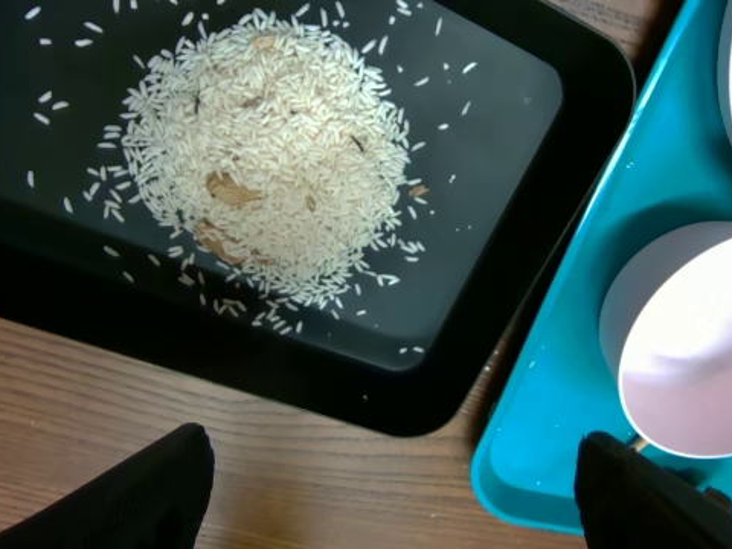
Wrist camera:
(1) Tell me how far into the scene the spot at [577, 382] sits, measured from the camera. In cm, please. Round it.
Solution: About 27 cm.
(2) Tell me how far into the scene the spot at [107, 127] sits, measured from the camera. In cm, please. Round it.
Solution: About 21 cm.
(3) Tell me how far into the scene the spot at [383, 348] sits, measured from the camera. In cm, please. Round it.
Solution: About 26 cm.
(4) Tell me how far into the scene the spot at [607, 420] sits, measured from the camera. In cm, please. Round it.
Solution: About 28 cm.
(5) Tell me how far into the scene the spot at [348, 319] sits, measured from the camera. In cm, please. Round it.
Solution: About 25 cm.
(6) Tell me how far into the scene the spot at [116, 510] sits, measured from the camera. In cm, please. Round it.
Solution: About 7 cm.
